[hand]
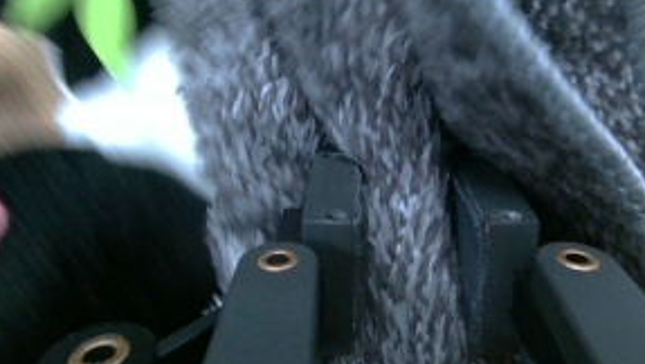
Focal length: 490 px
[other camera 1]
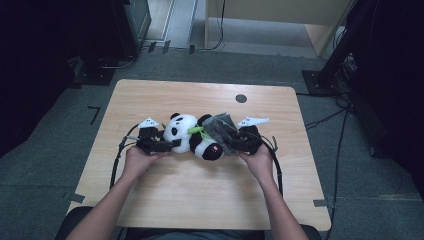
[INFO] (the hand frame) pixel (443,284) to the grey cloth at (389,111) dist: 0.031 m
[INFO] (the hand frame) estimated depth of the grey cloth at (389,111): 0.087 m
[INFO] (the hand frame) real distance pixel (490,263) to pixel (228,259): 0.052 m
